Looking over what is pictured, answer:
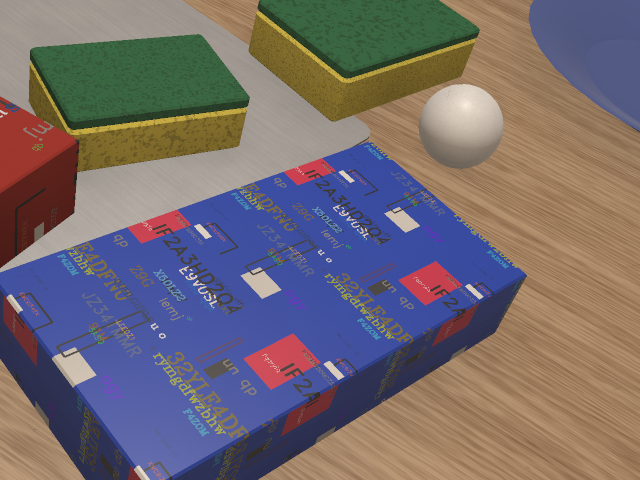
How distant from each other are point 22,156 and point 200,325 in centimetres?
9.9

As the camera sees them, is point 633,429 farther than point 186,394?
Yes

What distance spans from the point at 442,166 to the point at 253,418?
0.748 feet

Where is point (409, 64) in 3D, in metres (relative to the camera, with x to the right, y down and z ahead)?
(0.048, -0.094, 0.477)

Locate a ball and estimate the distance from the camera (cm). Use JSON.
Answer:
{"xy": [461, 126], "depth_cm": 43.3}

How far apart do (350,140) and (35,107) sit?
6.08 inches

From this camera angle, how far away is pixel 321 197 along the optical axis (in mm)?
357

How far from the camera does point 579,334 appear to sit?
15.47 inches

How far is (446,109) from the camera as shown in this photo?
0.436 m

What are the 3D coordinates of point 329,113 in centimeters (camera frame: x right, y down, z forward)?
(0.5, -6.6, 46.1)

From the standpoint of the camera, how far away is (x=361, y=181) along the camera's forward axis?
1.219 feet

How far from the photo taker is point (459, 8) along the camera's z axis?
603mm

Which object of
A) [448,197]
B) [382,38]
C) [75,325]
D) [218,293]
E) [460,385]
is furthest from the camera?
[382,38]

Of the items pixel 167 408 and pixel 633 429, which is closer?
pixel 167 408

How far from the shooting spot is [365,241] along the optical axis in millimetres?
344

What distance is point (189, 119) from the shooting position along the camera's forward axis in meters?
0.398

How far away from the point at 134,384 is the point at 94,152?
146 mm

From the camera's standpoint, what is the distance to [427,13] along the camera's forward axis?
0.507m
